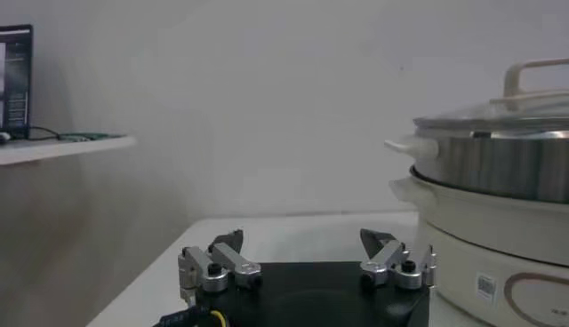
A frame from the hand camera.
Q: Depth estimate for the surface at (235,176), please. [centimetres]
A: 70.0 cm.
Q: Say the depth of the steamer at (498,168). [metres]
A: The depth is 0.267 m.
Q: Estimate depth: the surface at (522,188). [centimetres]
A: It's 25.5 cm away.
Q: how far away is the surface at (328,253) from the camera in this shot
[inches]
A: 19.6 in from the camera.
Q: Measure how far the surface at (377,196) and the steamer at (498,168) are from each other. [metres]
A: About 0.423 m, straight-line.
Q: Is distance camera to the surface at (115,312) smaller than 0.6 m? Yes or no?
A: Yes
